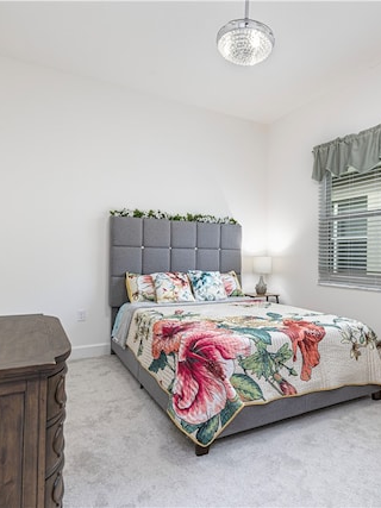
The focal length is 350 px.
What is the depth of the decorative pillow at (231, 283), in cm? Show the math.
Endpoints: (229, 271), (235, 296)
Actual size ≈ 30.0 cm
Size in the image = √((235 − 229)² + (296 − 271)²) = 26 px
Distance from the camera = focal length × actual size ÷ size in the image = 350 × 30.0 ÷ 26 = 403.8 cm
